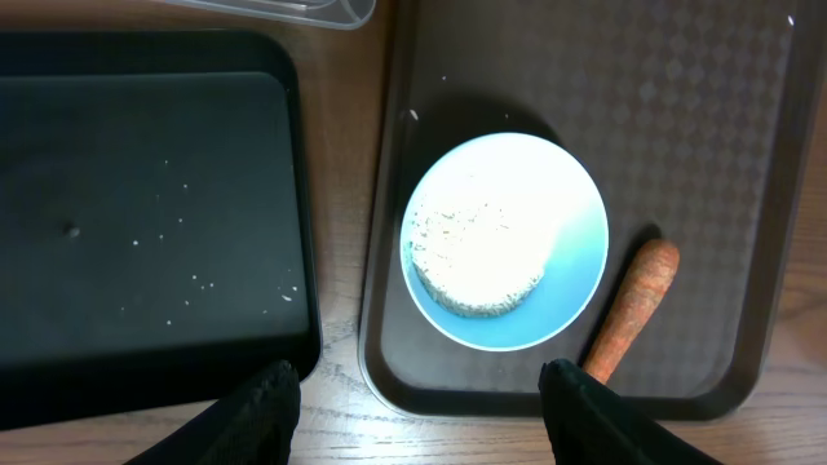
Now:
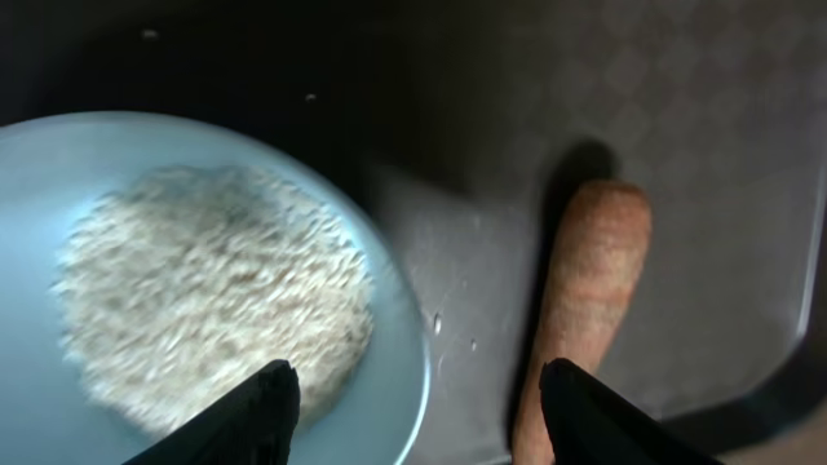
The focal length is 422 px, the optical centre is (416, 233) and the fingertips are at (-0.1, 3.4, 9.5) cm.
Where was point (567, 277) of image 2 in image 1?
[640, 275]
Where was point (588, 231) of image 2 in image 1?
[654, 255]
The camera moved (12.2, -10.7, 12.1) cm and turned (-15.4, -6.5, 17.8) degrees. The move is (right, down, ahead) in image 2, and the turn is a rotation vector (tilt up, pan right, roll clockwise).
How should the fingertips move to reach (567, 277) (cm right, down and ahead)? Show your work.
Match in image 1: (640, 275)
Lens distortion: small
Corrected for the turn = (640, 275) rotated by (15.4, 6.5, -17.8) degrees = (698, 75)
Shift in y = 75 - 277 = -202 px
Pixels from centre = 75 - 233 = -158 px
Depth = (focal length * move down - pixels from centre * move ahead) / shift = (422 * (-10.7) - (-158) * 12.1) / (-202) = (-4515.4 - (-1911.8)) / (-202) = -2603.6 / (-202) = 12.9 cm
Right of the camera = (x - centre x) * depth / focal length = (567 - 416) * 12.9 / 422 = 4.6 cm
Down from the camera = (y - centre y) * depth / focal length = (277 - 233) * 12.9 / 422 = 1.3 cm
Offset = (right, down, depth) - fingertips = (4.6, 1.3, 12.9) - (-0.1, 3.4, 9.5) = (4.7, -2.1, 3.4) cm
Between the fingers? no
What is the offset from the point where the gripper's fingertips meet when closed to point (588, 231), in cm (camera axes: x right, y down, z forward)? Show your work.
Match in image 1: (654, 255)
Lens distortion: small
Corrected for the turn = (654, 255) rotated by (15.4, 6.5, -17.8) degrees = (711, 46)
Shift in y = 46 - 231 = -185 px
Pixels from centre = 46 - 233 = -187 px
Depth = (focal length * move down - pixels from centre * move ahead) / shift = (422 * (-10.7) - (-187) * 12.1) / (-185) = (-4515.4 - (-2262.7)) / (-185) = -2252.7 / (-185) = 12.2 cm
Right of the camera = (x - centre x) * depth / focal length = (588 - 416) * 12.2 / 422 = 5.0 cm
Down from the camera = (y - centre y) * depth / focal length = (231 - 233) * 12.2 / 422 = -0.1 cm
Offset = (right, down, depth) - fingertips = (5.0, -0.1, 12.2) - (-0.1, 3.4, 9.5) = (5.1, -3.5, 2.7) cm
Between the fingers? no
